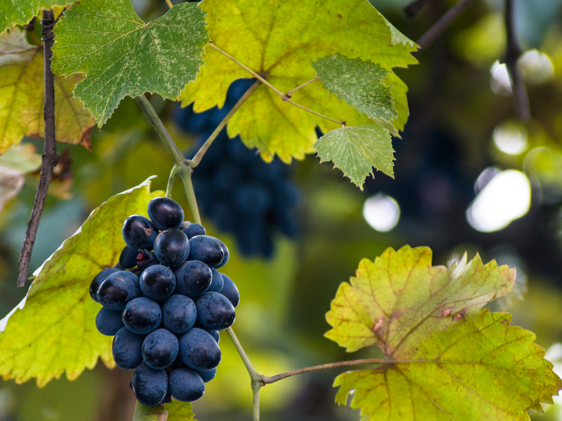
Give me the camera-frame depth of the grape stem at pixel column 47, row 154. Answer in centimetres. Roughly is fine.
About 56 cm from the camera.
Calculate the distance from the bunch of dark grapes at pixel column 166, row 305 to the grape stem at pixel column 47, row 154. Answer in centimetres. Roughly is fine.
11 cm or so.
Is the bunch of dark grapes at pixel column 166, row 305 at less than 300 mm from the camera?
no
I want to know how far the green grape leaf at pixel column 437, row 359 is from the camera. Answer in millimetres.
Maybe 569 mm.
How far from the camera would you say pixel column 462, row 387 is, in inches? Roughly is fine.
That's 22 in.
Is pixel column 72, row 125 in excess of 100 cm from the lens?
no
